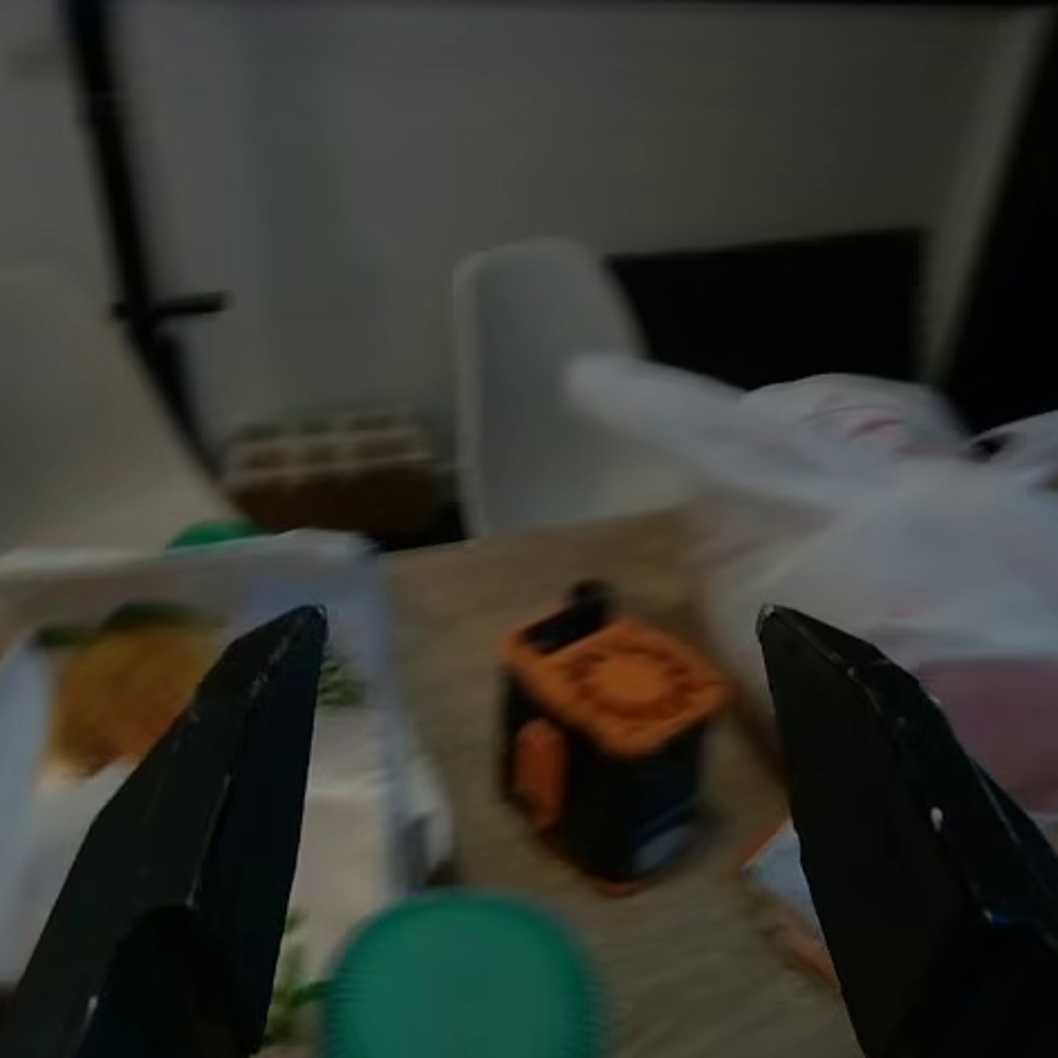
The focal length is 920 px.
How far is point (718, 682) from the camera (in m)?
0.352
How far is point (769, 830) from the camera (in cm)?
39.4
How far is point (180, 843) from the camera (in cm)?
7.1
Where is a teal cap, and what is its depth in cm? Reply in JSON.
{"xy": [460, 987], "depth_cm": 10.0}
